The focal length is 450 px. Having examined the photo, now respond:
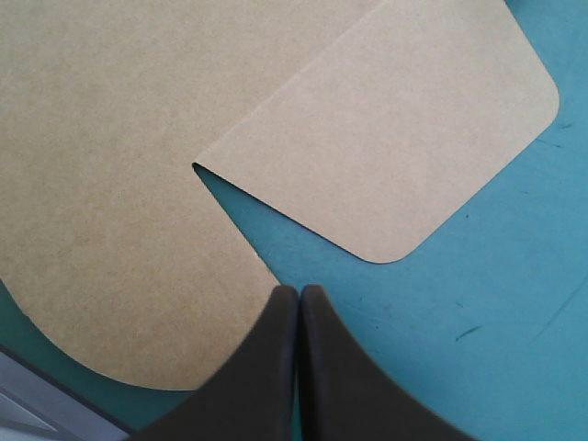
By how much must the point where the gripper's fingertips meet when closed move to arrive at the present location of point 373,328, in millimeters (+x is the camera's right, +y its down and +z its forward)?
(31, 21, 64)

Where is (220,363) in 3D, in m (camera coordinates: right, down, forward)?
(-0.029, 0.066, 0.183)

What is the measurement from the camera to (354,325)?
7.35 inches

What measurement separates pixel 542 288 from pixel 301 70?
0.141 meters

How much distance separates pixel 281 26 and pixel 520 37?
111 mm

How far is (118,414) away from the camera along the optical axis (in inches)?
7.12

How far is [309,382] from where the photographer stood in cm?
8.5

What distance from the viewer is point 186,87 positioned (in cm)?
20.9

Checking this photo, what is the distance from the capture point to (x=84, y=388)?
0.604ft

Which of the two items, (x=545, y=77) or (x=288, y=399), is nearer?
(x=288, y=399)

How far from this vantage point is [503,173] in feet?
0.649

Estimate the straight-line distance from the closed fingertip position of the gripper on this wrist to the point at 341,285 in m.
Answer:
0.071

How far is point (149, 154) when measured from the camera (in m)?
0.201

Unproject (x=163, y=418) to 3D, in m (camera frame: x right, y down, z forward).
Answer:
(-0.018, 0.031, 0.064)

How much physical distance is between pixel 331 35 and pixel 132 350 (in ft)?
0.543

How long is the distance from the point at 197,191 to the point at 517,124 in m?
0.145

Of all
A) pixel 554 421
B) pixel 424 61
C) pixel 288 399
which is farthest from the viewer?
pixel 424 61

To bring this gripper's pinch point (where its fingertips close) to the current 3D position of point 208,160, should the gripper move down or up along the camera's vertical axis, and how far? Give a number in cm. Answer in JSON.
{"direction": "up", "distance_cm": 5.0}

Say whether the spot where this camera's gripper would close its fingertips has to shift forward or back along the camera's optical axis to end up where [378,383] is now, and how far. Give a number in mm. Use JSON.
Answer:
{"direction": "back", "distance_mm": 46}

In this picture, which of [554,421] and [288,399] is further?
[554,421]

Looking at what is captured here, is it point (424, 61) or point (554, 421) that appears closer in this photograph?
point (554, 421)

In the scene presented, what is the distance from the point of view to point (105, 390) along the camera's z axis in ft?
0.602

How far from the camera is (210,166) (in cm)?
20.6

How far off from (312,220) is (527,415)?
113 millimetres

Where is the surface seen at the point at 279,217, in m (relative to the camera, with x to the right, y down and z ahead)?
(-0.006, 0.008, 0.198)

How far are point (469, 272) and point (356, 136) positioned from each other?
7.5cm

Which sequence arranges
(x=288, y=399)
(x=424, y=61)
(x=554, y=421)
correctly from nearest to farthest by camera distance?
(x=288, y=399) → (x=554, y=421) → (x=424, y=61)
